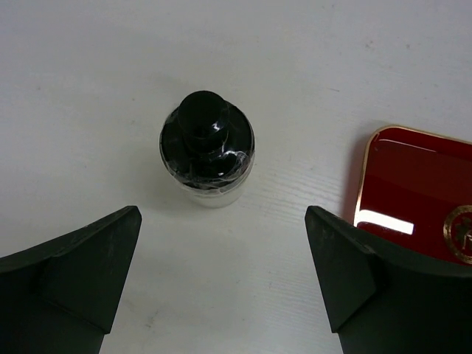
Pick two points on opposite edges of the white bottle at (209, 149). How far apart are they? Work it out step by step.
Physical size ≈ 5.8 cm
Opposite edges: (178, 184), (242, 113)
Size in the image = sqrt((242 - 178)^2 + (184 - 113)^2) = 96 px
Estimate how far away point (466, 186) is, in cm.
27.9
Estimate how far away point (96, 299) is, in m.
0.10
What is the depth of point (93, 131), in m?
0.28
